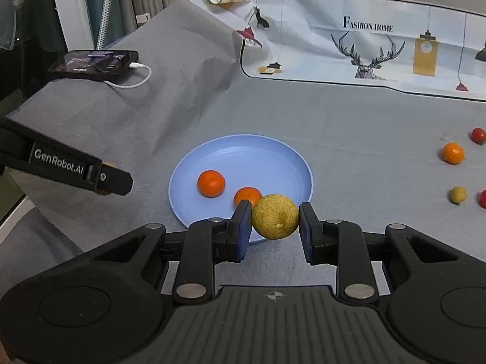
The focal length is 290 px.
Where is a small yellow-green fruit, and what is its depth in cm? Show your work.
Location: (275, 213)
Edges: (275, 194), (275, 239)
Size in the image = 239 - 194 = 45 px
Actual size ≈ 2.1 cm
Distance from the camera = focal length * actual size / size in the image = 290 * 2.1 / 45 = 13.5 cm
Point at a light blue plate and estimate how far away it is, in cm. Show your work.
Location: (258, 161)
Edges: (168, 188), (307, 163)
Size in the image = sqrt((307 - 168)^2 + (188 - 163)^2) = 141 px
Actual size ≈ 19.9 cm
Distance from the camera = focal length * actual size / size in the image = 290 * 19.9 / 141 = 40.9 cm
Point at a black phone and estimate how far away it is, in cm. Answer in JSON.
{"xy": [84, 65], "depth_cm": 36.4}
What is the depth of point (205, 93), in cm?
52.7
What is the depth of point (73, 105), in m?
0.313
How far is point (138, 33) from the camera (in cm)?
45.6
